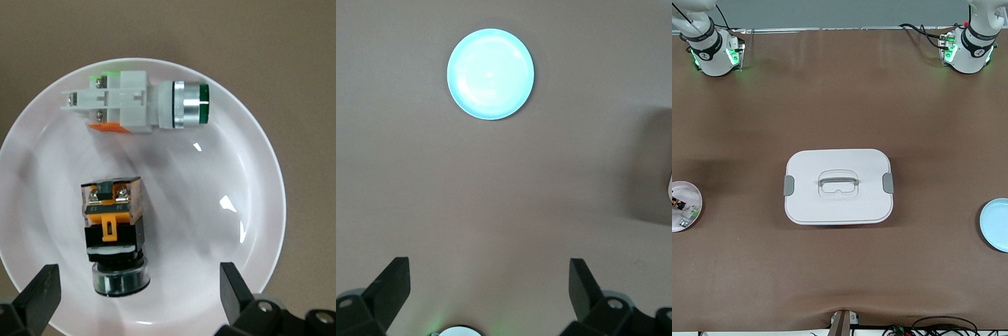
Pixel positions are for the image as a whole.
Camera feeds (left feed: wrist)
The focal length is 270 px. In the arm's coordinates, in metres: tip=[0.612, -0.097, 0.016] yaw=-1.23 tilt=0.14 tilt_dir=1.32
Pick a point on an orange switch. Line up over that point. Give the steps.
Orange switch: at (112, 230)
Where the gripper would land: (139, 267)
Gap right in the picture: about -0.013 m
Gap up in the picture: about 0.026 m
Picture right, in the arm's axes = (cos(yaw), sin(yaw)) = (cos(-1.23), sin(-1.23)) = (0.334, -0.942)
Picture up, in the arm's axes = (-sin(yaw), cos(yaw)) = (0.942, 0.334)
Move = gap right * picture right + gap up * picture up = -0.013 * (0.334, -0.942) + 0.026 * (0.942, 0.334) = (0.020, 0.021) m
Goal = tip + move = (0.612, -0.097) + (0.020, 0.021) = (0.632, -0.076) m
Distance to move = sqrt(0.020^2 + 0.021^2) = 0.029 m
Lined up before moving (within 0.02 m)? 0.029 >= 0.02, so no
